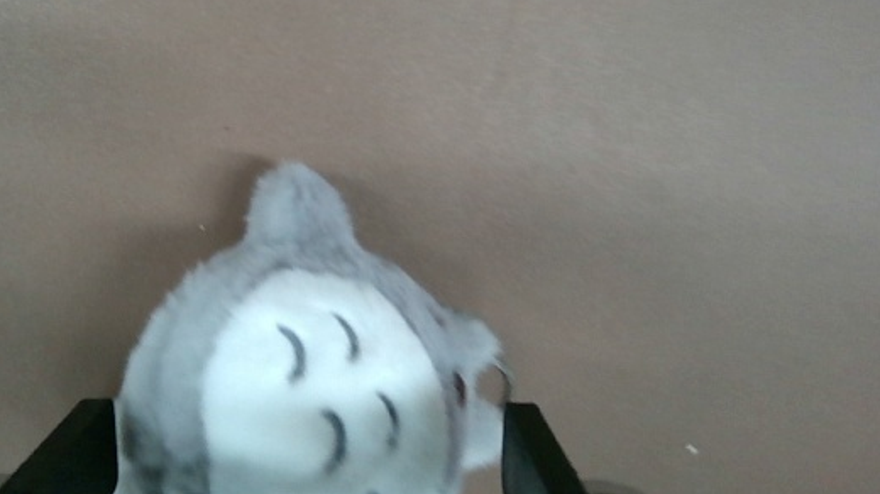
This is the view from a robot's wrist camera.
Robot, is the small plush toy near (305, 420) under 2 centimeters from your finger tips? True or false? false
